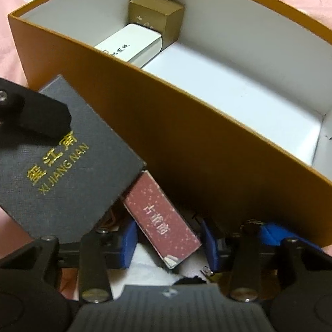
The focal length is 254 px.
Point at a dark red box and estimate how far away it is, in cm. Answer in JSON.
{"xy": [161, 217], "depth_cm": 13.0}
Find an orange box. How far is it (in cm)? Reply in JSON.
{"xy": [209, 144], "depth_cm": 13.5}
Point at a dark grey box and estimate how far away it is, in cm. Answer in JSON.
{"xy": [53, 157], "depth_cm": 11.5}
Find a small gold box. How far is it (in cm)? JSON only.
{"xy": [156, 14], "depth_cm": 27.1}
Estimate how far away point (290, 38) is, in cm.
24.7
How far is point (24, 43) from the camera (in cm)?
16.3
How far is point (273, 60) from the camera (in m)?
0.283
